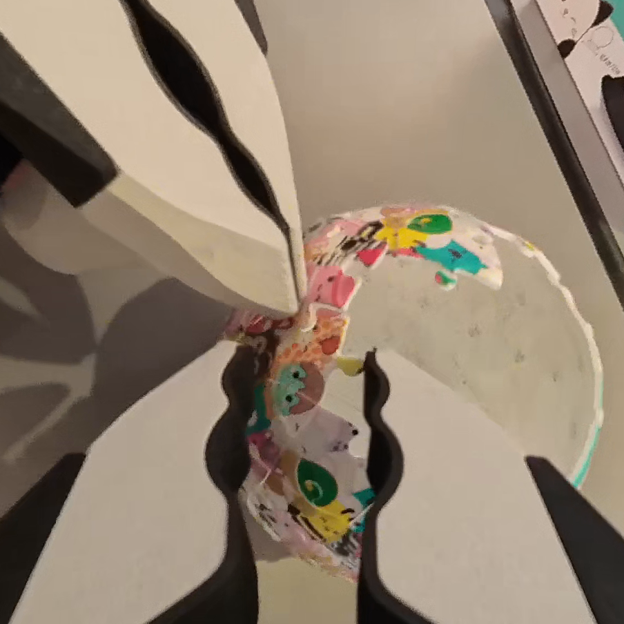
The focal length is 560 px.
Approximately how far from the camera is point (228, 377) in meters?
0.113

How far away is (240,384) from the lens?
117mm

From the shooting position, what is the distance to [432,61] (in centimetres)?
35.1

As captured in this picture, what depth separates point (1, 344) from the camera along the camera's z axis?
209 mm

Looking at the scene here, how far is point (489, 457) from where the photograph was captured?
0.090 meters

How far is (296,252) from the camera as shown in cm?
13.8

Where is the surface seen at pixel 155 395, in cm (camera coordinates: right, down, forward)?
(-3.0, 1.7, 10.5)

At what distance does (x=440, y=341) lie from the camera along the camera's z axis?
14.4cm

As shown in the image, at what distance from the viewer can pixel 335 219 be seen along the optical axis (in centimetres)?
17.3

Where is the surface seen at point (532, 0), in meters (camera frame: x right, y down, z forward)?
(0.147, -0.200, 0.408)

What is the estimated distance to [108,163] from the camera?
0.100m

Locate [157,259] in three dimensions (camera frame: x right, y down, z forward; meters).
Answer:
(-0.032, -0.009, 0.118)
